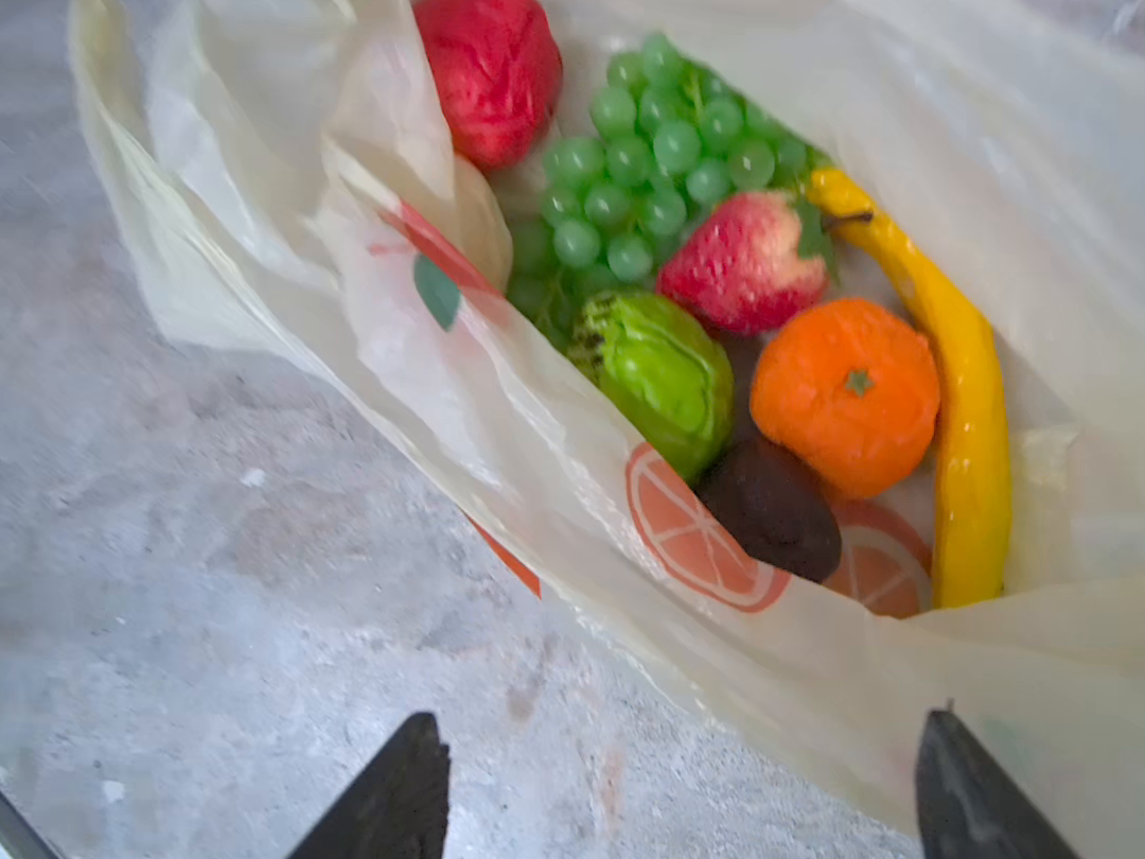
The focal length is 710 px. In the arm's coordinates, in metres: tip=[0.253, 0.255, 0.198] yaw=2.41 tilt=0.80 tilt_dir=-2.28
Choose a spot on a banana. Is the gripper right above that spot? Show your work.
Banana: pixel (962, 410)
Going straight down, the gripper lands at: (675, 660)
Offset right in the image: about 0.110 m
Offset up in the image: about 0.083 m
Image right, in the arm's axes = (cos(yaw), sin(yaw)) = (cos(2.41), sin(2.41)) = (-0.744, 0.668)
Image up, in the arm's axes = (-sin(yaw), cos(yaw)) = (-0.668, -0.744)
Move = offset right * image right + offset up * image up = 0.110 * (-0.744, 0.668) + 0.083 * (-0.668, -0.744) = (-0.137, 0.012) m
New position = tip + move = (0.253, 0.255) + (-0.137, 0.012) = (0.116, 0.267) m
Distance to move = sqrt((-0.137)^2 + 0.012^2) = 0.138 m
Lined up (within 0.02 m)? 0.138 >= 0.02, so no
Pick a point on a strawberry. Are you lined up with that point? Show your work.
Strawberry: pixel (752, 262)
Going straight down, the gripper lands at: (675, 660)
Offset right in the image: about 0.029 m
Offset up in the image: about 0.131 m
Image right, in the arm's axes = (cos(yaw), sin(yaw)) = (cos(2.41), sin(2.41)) = (-0.744, 0.668)
Image up, in the arm's axes = (-sin(yaw), cos(yaw)) = (-0.668, -0.744)
Move = offset right * image right + offset up * image up = 0.029 * (-0.744, 0.668) + 0.131 * (-0.668, -0.744) = (-0.109, -0.078) m
New position = tip + move = (0.253, 0.255) + (-0.109, -0.078) = (0.144, 0.177) m
Distance to move = sqrt((-0.109)^2 + (-0.078)^2) = 0.134 m
Lined up (within 0.02 m)? 0.134 >= 0.02, so no
